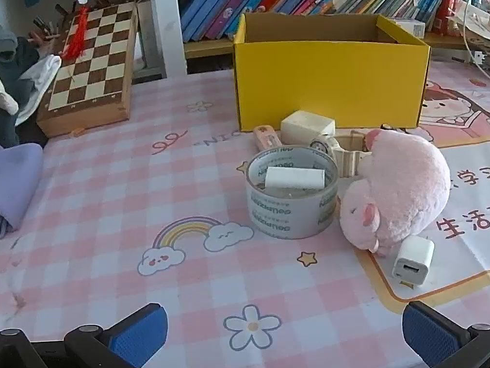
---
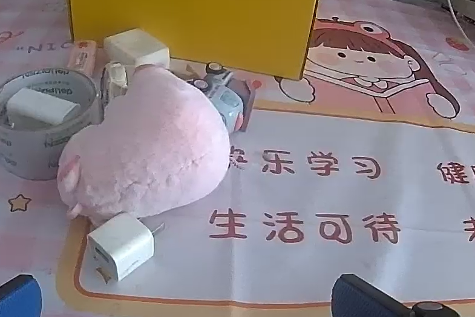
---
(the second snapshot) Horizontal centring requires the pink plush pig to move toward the right.
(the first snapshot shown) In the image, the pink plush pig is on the right.
